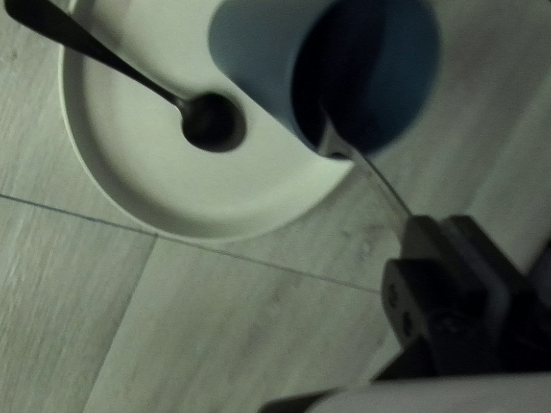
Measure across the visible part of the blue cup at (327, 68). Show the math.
Actual size ≈ 13.3 cm
Edges: (224, 73), (438, 63)
Size in pixels = √((438 - 224)² + (73 - 63)²) = 214 px
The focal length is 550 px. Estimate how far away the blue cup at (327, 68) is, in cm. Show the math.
Distance = focal length × actual size / size in pixels = 550 × 13.3 / 214 = 34.2 cm
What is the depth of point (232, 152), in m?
0.43
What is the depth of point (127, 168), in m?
0.41
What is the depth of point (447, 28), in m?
0.45
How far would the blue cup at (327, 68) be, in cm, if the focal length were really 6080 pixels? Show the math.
Distance = focal length × actual size / size in pixels = 6080 × 13.3 / 214 = 377.9 cm
